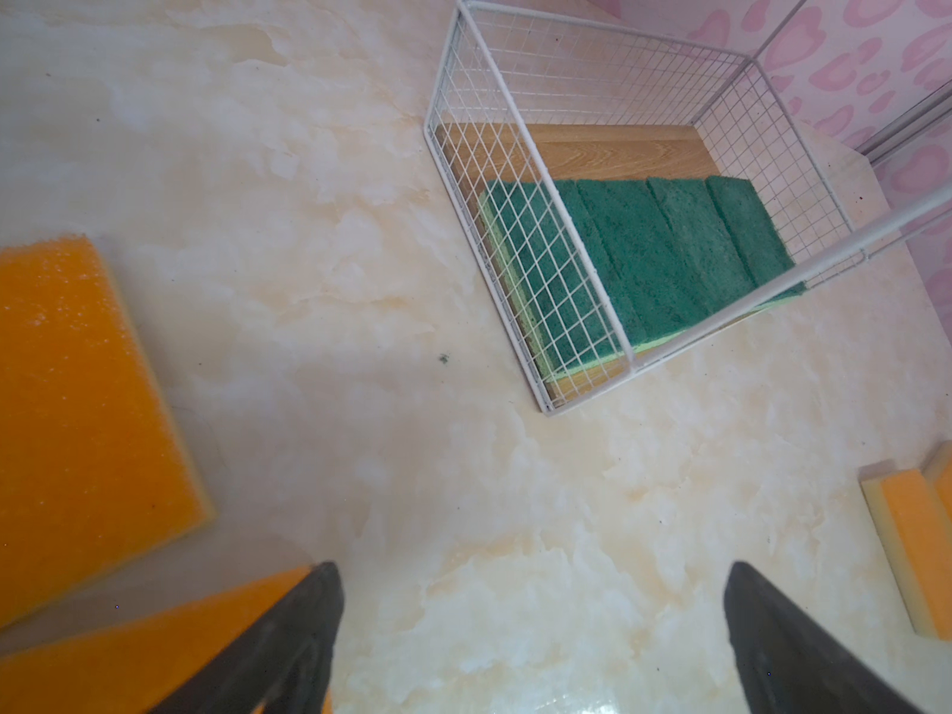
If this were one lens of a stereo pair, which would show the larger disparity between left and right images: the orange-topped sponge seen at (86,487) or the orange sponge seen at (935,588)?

the orange-topped sponge

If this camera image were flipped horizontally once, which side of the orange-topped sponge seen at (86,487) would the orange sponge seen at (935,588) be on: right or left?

left

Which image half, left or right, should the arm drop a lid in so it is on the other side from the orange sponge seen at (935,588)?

left

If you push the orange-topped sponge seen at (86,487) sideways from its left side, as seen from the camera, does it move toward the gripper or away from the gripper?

toward the gripper

